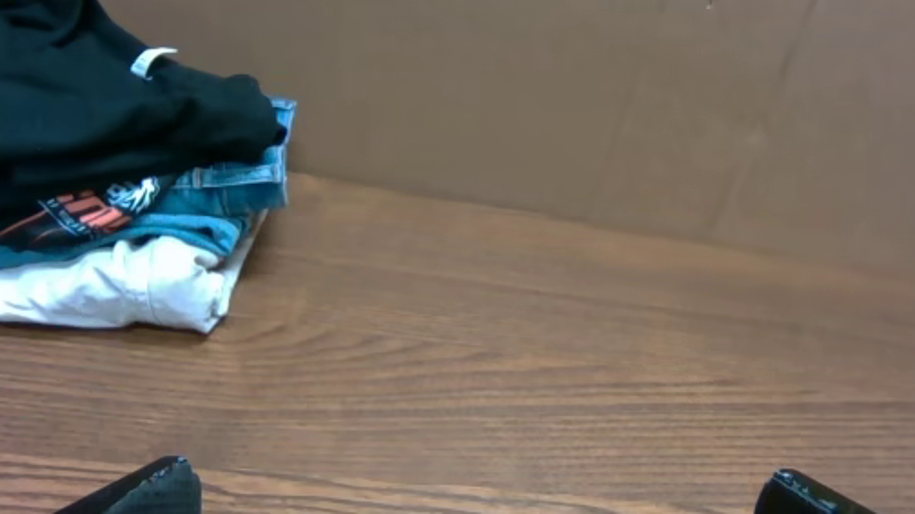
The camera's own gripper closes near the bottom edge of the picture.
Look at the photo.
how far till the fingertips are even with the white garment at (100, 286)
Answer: 215mm.
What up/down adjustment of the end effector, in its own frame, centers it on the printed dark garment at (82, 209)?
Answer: 35mm down.
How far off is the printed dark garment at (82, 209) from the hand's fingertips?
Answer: 328mm.
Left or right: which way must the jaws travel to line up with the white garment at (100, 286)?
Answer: Left.
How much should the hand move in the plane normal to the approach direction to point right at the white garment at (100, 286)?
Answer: 208mm left, 70mm down.
